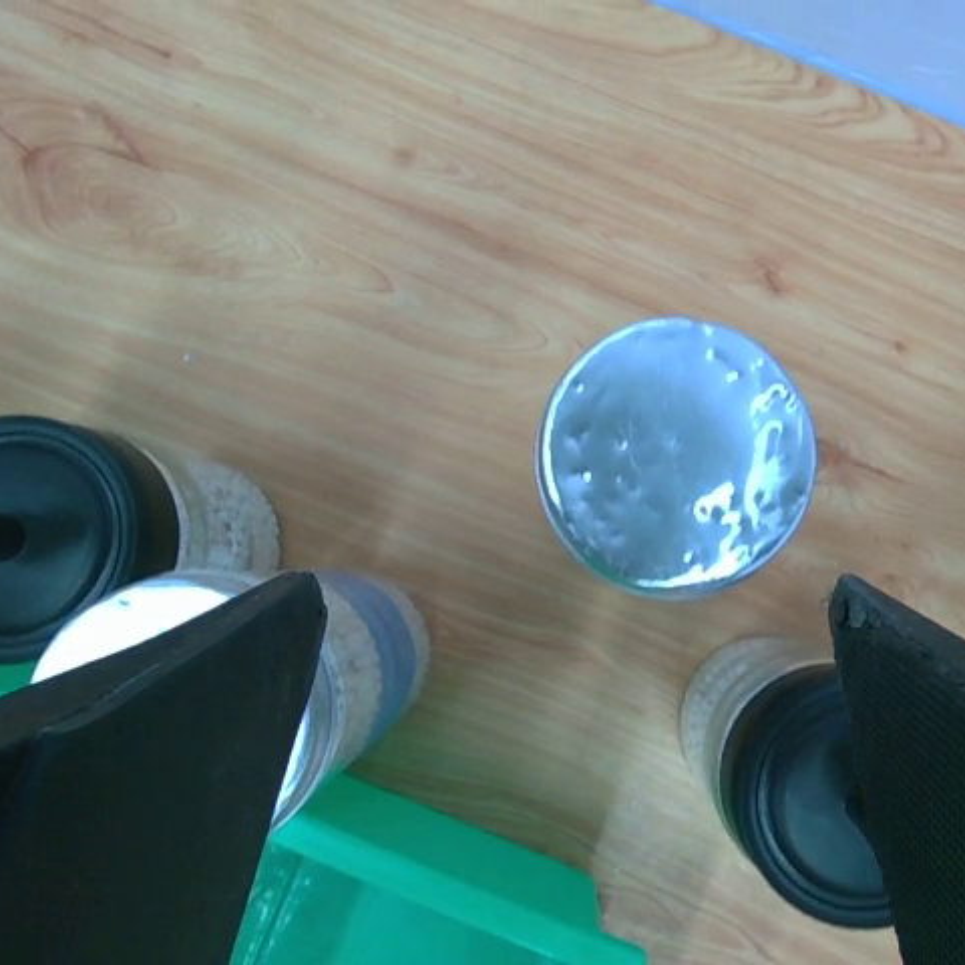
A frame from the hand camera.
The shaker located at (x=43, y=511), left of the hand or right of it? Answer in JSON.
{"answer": "left"}
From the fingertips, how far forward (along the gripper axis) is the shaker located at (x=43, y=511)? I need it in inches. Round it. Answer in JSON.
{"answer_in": 2}
